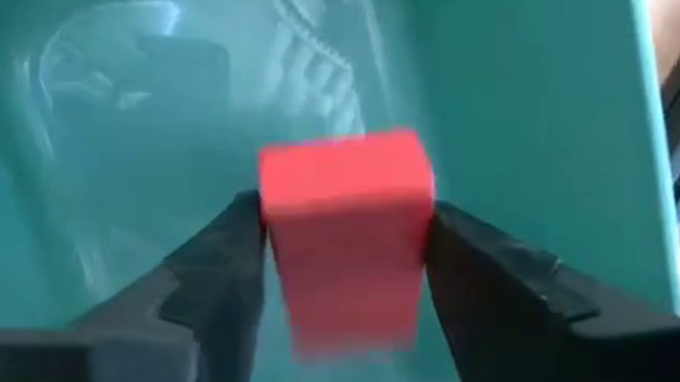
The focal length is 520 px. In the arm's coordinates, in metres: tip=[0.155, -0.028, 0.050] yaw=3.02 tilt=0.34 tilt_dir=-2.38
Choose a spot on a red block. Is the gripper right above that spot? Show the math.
Red block: at (340, 215)
Going straight down, the gripper lands at: (347, 218)
Gap right in the image ≈ -0.006 m
Gap up in the image ≈ 0.005 m
Image right, in the arm's axes = (cos(yaw), sin(yaw)) = (cos(3.02), sin(3.02)) = (-0.993, 0.121)
Image up, in the arm's axes = (-sin(yaw), cos(yaw)) = (-0.121, -0.993)
Move = gap right * image right + gap up * image up = -0.006 * (-0.993, 0.121) + 0.005 * (-0.121, -0.993) = (0.005, -0.006) m
New position = tip + move = (0.155, -0.028) + (0.005, -0.006) = (0.160, -0.034) m
Length of the move = sqrt(0.005^2 + (-0.006)^2) = 0.008 m
Lined up (within 0.02 m)? 0.008 < 0.02, so yes
